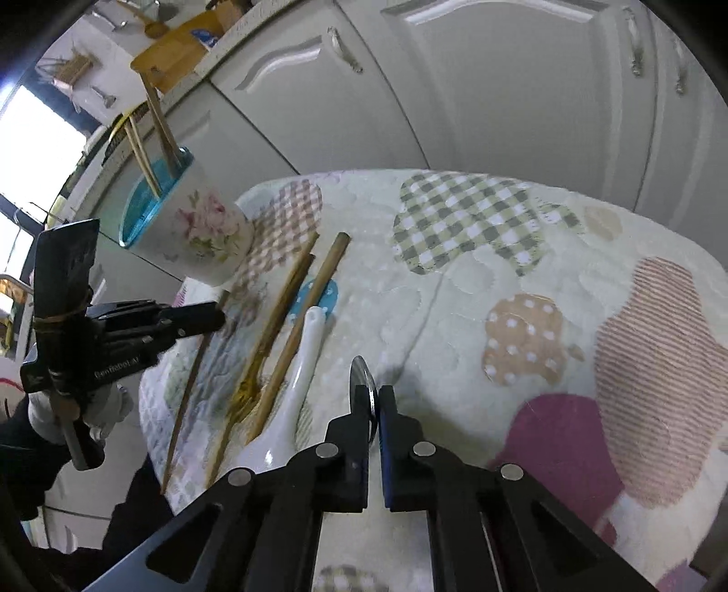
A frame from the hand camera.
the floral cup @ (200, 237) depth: 0.224m
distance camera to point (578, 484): 0.084m
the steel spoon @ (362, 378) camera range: 0.126m
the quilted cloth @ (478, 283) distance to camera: 0.146m
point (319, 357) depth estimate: 0.178m
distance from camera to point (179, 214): 0.195m
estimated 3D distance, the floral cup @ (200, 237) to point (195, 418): 0.171m
